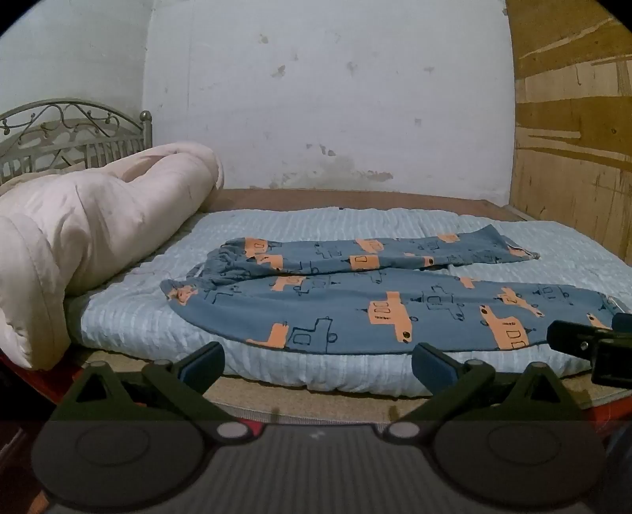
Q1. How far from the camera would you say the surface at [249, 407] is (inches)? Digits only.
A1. 9.6

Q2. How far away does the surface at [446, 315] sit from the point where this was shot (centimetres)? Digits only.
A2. 28.5

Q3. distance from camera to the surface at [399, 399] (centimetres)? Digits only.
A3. 25.1

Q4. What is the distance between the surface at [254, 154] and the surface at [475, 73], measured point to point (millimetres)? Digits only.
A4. 1395

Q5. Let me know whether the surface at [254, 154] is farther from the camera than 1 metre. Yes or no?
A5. yes

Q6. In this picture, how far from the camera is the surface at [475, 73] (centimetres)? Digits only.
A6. 119.6

